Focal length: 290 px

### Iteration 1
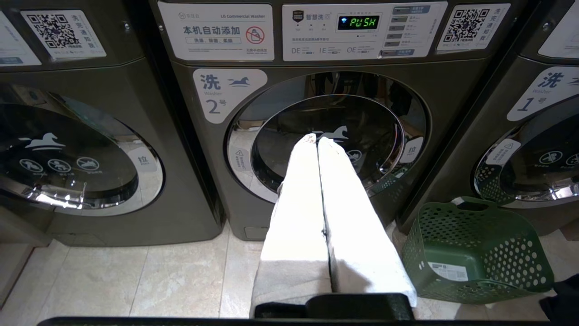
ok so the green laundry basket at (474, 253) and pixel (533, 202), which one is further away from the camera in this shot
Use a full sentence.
Looking at the green laundry basket at (474, 253) and pixel (533, 202), the one further back is the green laundry basket at (474, 253).
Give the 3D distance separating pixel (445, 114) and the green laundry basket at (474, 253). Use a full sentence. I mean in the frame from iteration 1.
As the crow flies, pixel (445, 114) to the green laundry basket at (474, 253) is 77.0 cm.

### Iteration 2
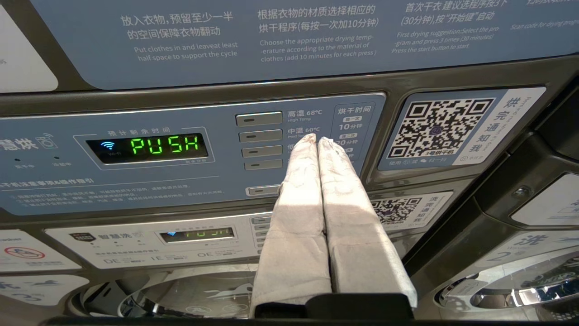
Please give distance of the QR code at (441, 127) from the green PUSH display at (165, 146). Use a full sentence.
The direct distance between the QR code at (441, 127) and the green PUSH display at (165, 146) works out to 19.7 cm.

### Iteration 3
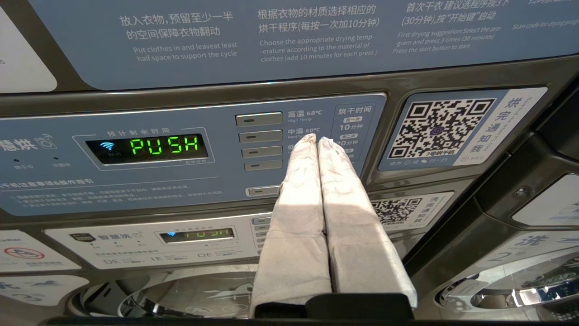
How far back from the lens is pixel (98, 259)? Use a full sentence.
Pixel (98, 259) sits 32.4 cm from the camera.
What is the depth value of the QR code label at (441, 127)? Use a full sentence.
The distance between the lens and the QR code label at (441, 127) is 22.2 cm.
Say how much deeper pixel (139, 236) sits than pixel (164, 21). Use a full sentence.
Behind pixel (164, 21), at a greater camera distance, sits pixel (139, 236), by 15.9 cm.

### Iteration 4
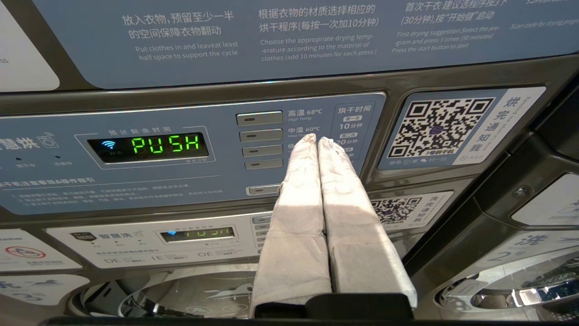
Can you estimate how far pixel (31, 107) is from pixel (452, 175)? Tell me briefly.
Straight-line distance, pixel (452, 175) to pixel (31, 107): 32.3 cm.
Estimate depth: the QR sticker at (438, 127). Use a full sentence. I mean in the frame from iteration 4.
The picture puts the QR sticker at (438, 127) at a depth of 22.3 cm.
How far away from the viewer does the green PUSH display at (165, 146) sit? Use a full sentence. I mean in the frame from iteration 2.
Judging by eye, the green PUSH display at (165, 146) is 19.1 cm from the camera.
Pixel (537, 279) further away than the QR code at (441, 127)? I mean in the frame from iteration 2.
yes
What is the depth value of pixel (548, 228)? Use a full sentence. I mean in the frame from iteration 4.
The depth of pixel (548, 228) is 40.6 cm.
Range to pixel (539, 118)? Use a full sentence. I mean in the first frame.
The picture puts pixel (539, 118) at a depth of 70.4 cm.
